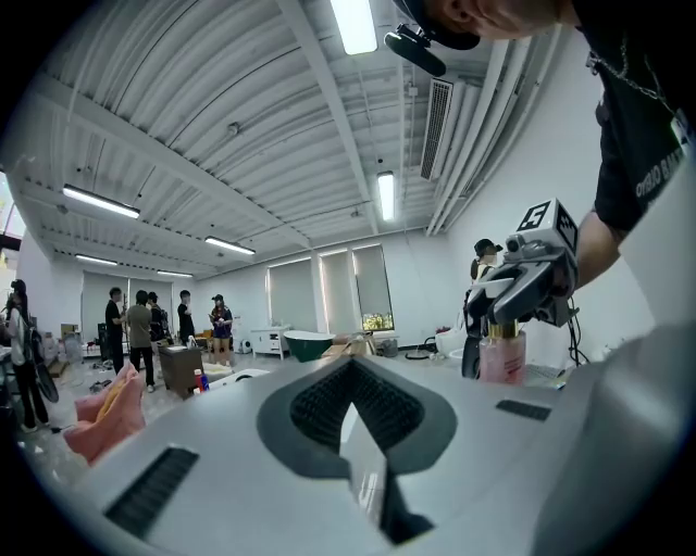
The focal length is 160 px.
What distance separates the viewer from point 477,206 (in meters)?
2.034

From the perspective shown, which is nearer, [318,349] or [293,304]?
[318,349]

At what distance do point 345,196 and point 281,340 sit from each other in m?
3.586

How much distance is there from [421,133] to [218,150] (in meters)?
2.180

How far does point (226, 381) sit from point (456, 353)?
9.280 feet

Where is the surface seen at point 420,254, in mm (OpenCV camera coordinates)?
(1707, -569, 3665)

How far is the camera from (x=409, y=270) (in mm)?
3717

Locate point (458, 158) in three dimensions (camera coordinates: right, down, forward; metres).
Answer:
(1.199, -1.316, 1.340)

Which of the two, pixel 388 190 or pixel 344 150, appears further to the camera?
pixel 388 190

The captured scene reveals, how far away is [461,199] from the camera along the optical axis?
228.8cm

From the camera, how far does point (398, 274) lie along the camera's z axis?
12.446ft

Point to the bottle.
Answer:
[501,357]

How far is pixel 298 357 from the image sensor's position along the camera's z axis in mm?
3369

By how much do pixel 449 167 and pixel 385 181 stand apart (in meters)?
0.809

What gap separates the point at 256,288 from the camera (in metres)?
4.665

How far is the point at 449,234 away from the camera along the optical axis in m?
3.312

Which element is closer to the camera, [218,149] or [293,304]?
[218,149]

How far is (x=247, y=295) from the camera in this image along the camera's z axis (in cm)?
473.4
